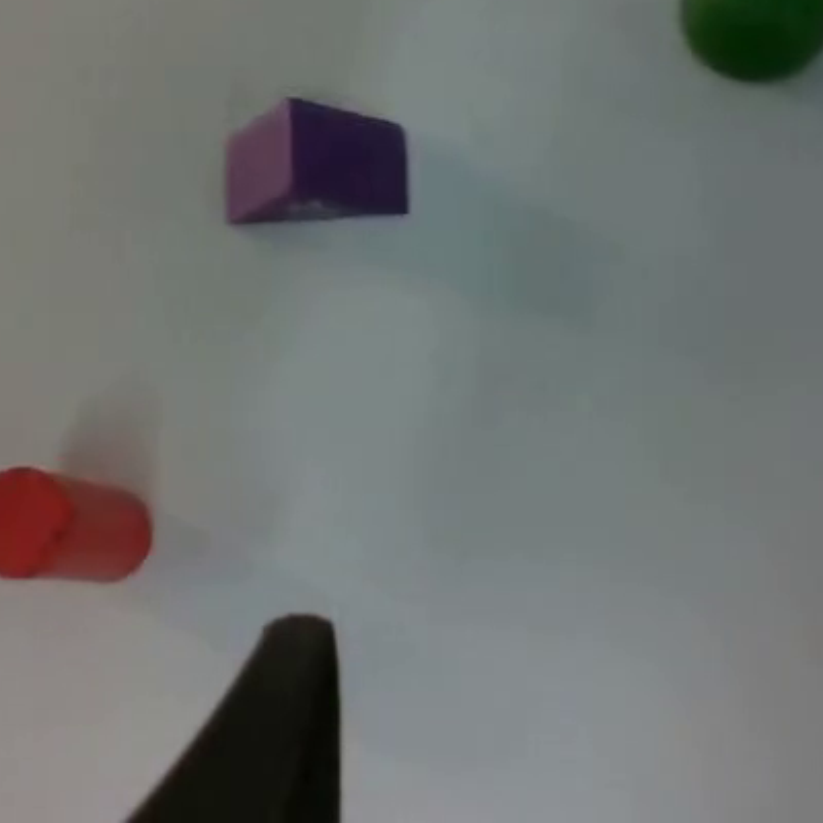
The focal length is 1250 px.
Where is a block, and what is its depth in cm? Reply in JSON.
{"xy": [317, 161], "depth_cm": 36.9}
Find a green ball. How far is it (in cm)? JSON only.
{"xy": [762, 1], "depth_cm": 34.3}
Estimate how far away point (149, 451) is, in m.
0.388
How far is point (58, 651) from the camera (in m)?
0.381
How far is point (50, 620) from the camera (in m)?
0.383
